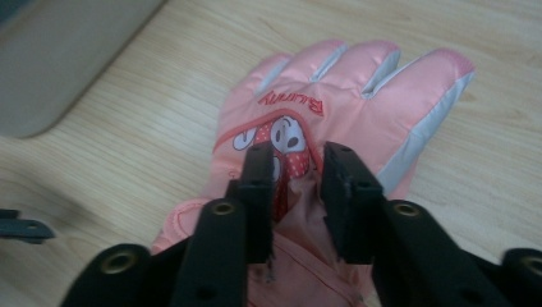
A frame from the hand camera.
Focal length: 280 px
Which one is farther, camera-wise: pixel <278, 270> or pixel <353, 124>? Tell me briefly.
Pixel <353, 124>.

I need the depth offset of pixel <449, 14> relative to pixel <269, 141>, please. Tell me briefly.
Approximately 0.142 meters.

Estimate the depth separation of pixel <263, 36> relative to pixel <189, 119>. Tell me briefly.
Looks like 0.033 meters.

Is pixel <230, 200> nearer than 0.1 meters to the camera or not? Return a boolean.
True

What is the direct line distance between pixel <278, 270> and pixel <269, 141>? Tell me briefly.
Estimated: 0.047 meters.

